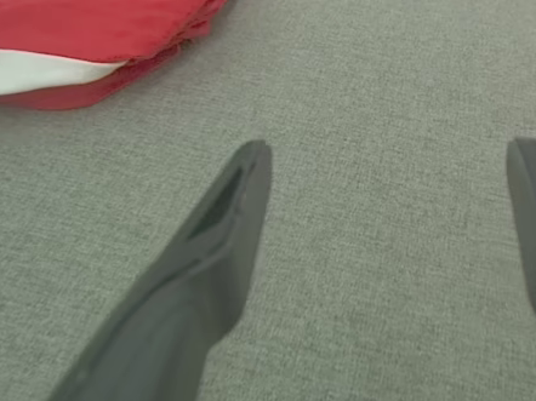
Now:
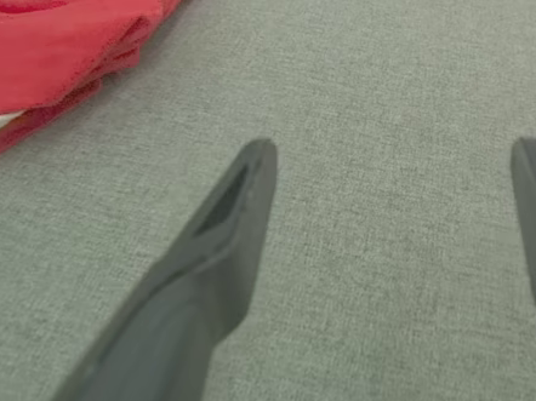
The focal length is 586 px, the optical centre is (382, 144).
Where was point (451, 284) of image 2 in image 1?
[479, 207]
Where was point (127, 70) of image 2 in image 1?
[198, 40]
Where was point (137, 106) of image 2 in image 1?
[209, 67]
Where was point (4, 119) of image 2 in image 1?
[112, 66]
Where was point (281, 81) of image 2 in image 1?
[329, 51]
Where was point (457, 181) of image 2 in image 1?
[482, 130]
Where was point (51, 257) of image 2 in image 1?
[150, 178]
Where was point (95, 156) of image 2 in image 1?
[178, 105]
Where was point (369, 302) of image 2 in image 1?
[412, 218]
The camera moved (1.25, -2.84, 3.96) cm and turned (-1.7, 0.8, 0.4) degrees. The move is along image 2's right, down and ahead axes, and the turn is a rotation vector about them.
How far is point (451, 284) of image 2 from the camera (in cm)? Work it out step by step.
Match in image 1: (479, 207)
Lens distortion: small
With the camera's turn undone = (479, 207) rotated by (1.7, -0.8, -0.4) degrees = (471, 189)
Parallax in y = 189 - 284 = -95 px
Pixels from centre = 189 - 144 = 45 px
Depth = (focal length · move down - pixels from centre · move ahead) / parallax = (586 · (-2.84) - 45 · 3.96) / (-95) = (-1664.24 - 178.2) / (-95) = -1842.44 / (-95) = 19.4 cm
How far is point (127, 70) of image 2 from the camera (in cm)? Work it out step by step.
Match in image 1: (198, 40)
Lens distortion: small
With the camera's turn undone = (198, 40) rotated by (1.7, -0.8, -0.4) degrees = (187, 23)
Parallax in x = 187 - 127 = 60 px
Pixels from centre = 187 - 382 = -195 px
Depth = (focal length · move right - pixels from centre · move ahead) / parallax = (586 · 1.25 - (-195) · 3.96) / 60 = (732.5 - (-772.2)) / 60 = 1504.7 / 60 = 25.1 cm
